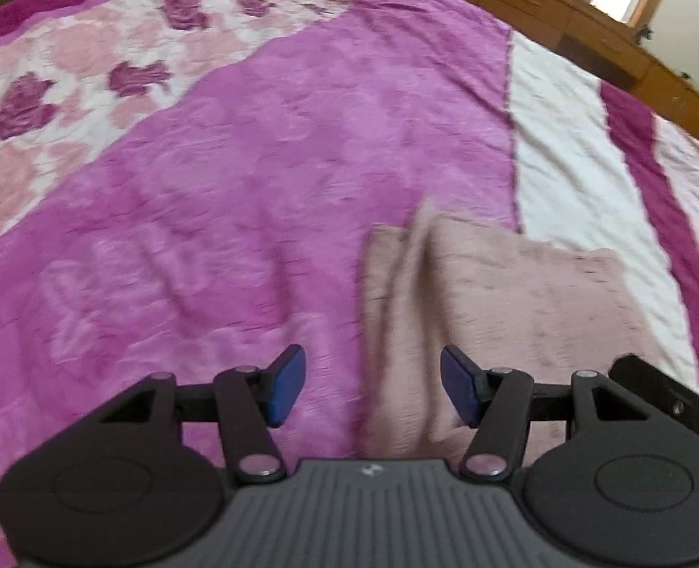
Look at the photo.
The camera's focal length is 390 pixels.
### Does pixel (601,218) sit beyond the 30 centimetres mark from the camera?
Yep.

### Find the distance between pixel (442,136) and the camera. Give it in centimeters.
~48.1 centimetres.

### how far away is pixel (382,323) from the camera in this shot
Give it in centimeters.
~25.8 centimetres.

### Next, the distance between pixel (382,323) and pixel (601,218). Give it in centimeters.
~40.9 centimetres.

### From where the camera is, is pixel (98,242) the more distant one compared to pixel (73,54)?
Nope.

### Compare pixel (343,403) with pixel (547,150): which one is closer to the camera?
Pixel (343,403).

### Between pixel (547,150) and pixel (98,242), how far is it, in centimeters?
~60.7 centimetres.

